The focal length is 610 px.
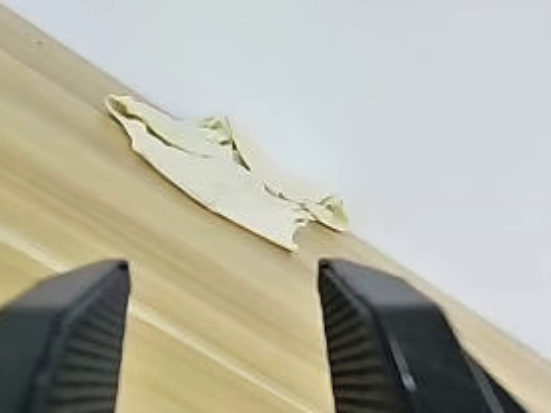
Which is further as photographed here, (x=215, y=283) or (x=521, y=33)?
(x=521, y=33)

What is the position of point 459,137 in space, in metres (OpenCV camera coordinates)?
(0.181, -0.069, 0.661)

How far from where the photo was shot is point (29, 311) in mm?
68

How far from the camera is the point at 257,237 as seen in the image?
556 millimetres

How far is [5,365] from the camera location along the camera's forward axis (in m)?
0.061

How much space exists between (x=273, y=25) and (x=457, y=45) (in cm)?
17.6

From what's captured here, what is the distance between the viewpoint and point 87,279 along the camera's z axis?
80mm

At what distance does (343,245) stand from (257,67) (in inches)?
8.22

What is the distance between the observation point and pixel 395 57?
0.617m

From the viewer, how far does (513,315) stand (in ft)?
2.505

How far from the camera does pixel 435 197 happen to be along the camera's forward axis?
68.5 centimetres

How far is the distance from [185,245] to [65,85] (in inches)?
8.06

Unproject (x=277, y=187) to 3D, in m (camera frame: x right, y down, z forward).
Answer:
(0.001, -0.019, 0.632)

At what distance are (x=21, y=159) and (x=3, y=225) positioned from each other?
0.080 metres

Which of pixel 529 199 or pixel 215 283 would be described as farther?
pixel 529 199

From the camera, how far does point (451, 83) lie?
2.090 ft

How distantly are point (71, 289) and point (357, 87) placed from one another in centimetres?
56.9

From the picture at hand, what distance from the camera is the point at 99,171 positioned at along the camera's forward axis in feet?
1.414

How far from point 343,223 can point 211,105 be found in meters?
0.194

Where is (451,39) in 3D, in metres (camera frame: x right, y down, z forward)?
(0.162, -0.157, 0.619)

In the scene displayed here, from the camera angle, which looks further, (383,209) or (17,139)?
(383,209)
